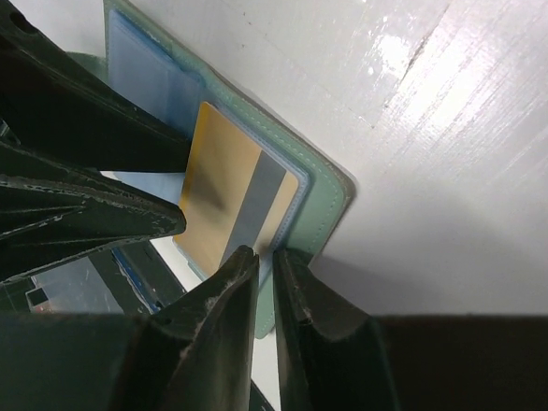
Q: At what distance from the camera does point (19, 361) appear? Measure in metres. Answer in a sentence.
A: In this image, the depth of point (19, 361) is roughly 0.029 meters.
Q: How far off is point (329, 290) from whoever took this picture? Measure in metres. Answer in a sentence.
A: Relative to the camera, point (329, 290) sits at a depth of 0.091 meters.
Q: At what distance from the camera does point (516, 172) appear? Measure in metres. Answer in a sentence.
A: Point (516, 172) is at a depth of 0.084 meters.
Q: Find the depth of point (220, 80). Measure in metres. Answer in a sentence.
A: Point (220, 80) is at a depth of 0.139 meters.
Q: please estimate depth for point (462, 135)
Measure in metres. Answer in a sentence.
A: The camera is separated from point (462, 135) by 0.089 meters.
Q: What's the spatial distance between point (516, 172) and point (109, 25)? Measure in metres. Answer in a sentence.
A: In the real scene, point (516, 172) and point (109, 25) are separated by 0.188 meters, point to point.
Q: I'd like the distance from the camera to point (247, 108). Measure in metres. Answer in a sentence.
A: From where the picture was taken, point (247, 108) is about 0.133 meters away.
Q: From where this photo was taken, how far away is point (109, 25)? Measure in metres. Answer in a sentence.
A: Seen from the camera, point (109, 25) lies at a depth of 0.181 meters.
